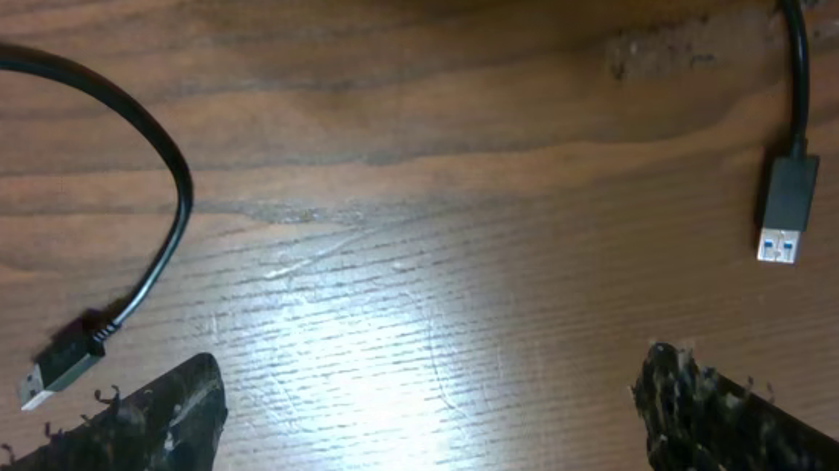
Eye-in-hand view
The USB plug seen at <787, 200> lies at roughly 17.4 centimeters from the camera.
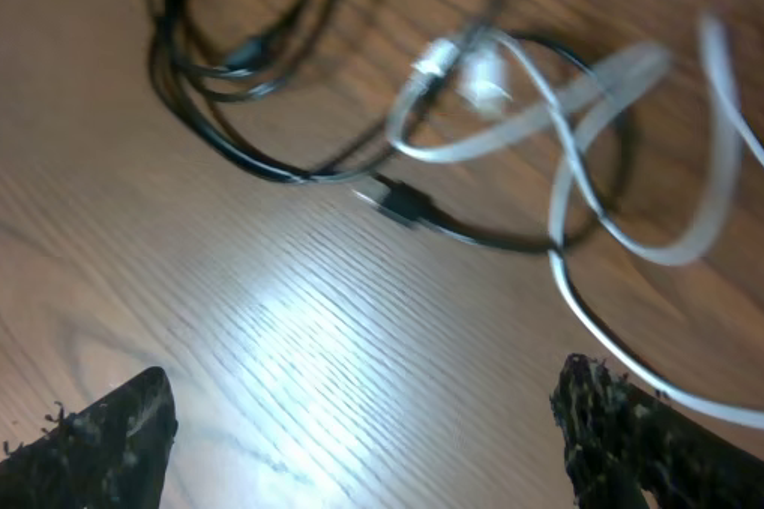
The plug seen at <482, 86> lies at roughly 22.1 centimeters from the camera.
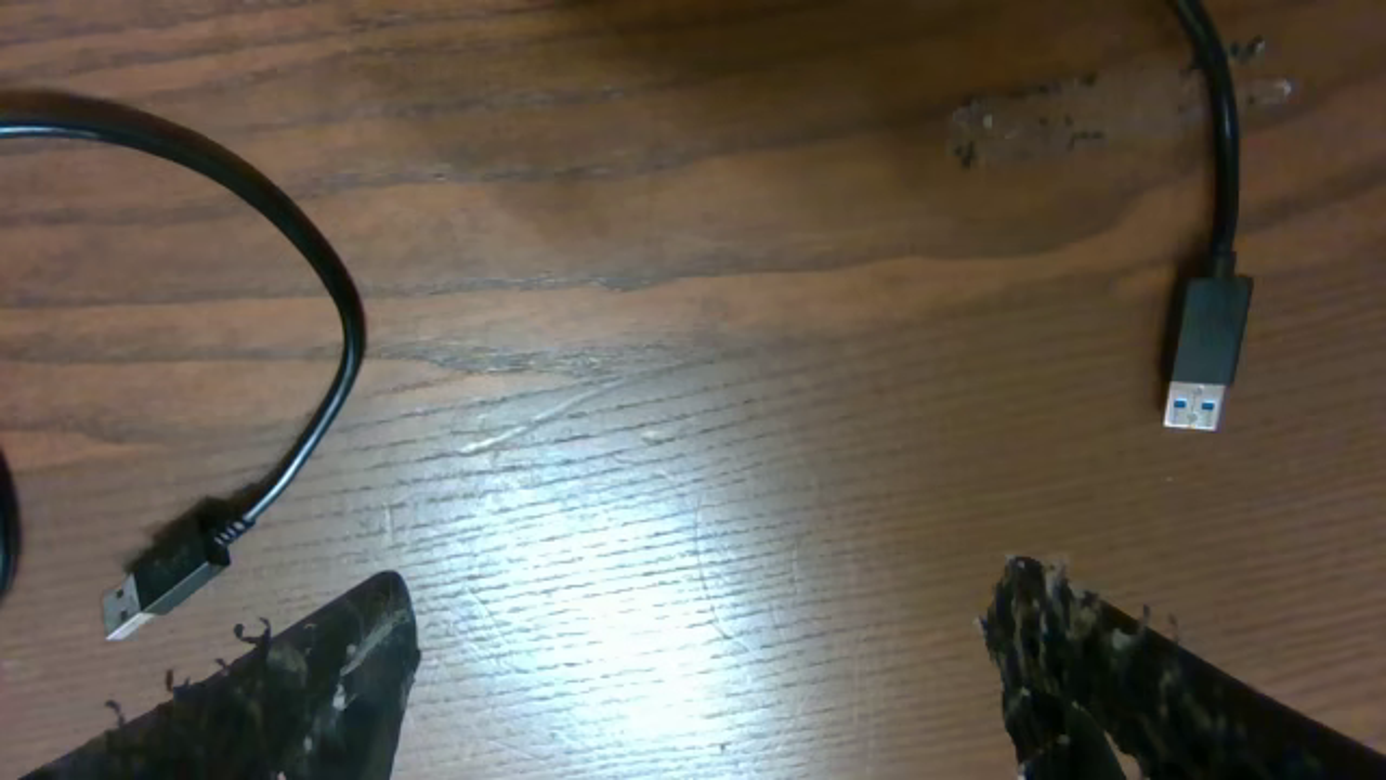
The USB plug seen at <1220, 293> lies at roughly 16.9 centimeters from the camera.
